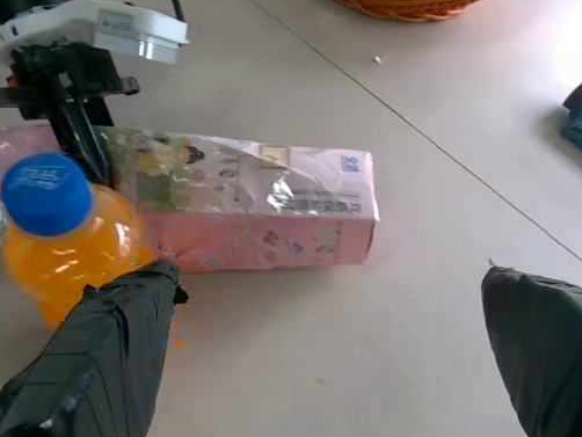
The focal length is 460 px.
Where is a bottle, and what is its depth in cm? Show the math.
Position in the image: (74, 234)
Endpoints: (5, 265), (113, 191)
Apparent span = sqrt((113 - 5)**2 + (265 - 191)**2) = 131 px
Physical span ~ 5.8 cm
Depth = focal length * physical span / apparent span = 460 * 5.8 / 131 = 20.4 cm
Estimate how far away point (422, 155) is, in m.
0.390
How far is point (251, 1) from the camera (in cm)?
46.2
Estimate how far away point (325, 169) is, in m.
0.295
